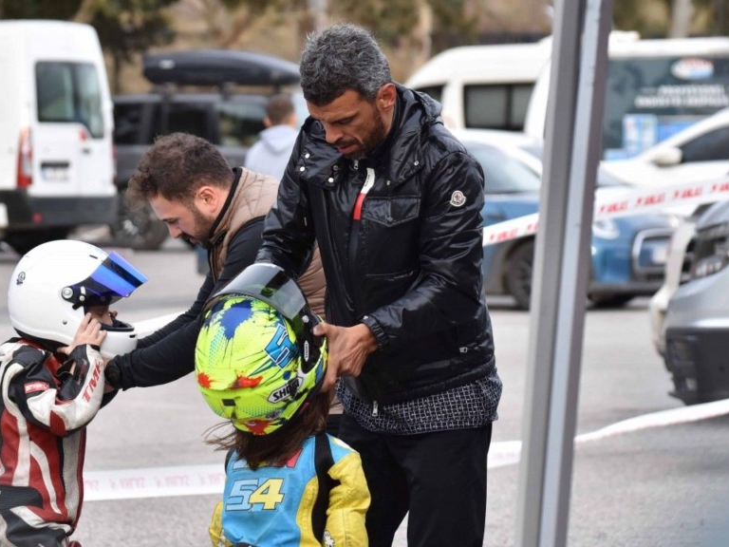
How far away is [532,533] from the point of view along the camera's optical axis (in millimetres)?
5037

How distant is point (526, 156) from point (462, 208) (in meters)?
18.8

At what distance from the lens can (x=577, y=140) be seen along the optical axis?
4853 mm

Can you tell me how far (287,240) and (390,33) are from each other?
72.1 meters

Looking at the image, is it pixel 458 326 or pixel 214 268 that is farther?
pixel 214 268

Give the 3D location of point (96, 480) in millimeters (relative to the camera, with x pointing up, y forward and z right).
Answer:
(-876, 11134, -1133)

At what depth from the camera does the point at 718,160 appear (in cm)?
3059

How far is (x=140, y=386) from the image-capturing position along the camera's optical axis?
6.67 m

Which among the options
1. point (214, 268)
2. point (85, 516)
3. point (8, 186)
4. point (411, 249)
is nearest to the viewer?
point (411, 249)

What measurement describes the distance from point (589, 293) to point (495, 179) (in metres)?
1.56

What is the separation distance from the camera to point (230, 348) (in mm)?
5698

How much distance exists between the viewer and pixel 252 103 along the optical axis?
3819 centimetres

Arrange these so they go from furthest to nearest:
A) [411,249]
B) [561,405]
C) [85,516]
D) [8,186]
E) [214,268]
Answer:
[8,186], [85,516], [214,268], [411,249], [561,405]

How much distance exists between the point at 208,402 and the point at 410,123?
780 mm

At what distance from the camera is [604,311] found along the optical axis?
2509 centimetres

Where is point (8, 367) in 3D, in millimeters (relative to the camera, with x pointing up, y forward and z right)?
(-233, 6574, -889)

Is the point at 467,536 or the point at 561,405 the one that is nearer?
the point at 561,405

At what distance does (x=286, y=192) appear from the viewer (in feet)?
20.9

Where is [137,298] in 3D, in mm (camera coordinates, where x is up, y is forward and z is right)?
(-247, 25848, -2229)

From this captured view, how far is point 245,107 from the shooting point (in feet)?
125

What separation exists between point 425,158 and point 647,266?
1815 cm

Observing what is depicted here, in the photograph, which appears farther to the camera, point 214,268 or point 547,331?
point 214,268

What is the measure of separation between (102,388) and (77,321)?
0.18 metres
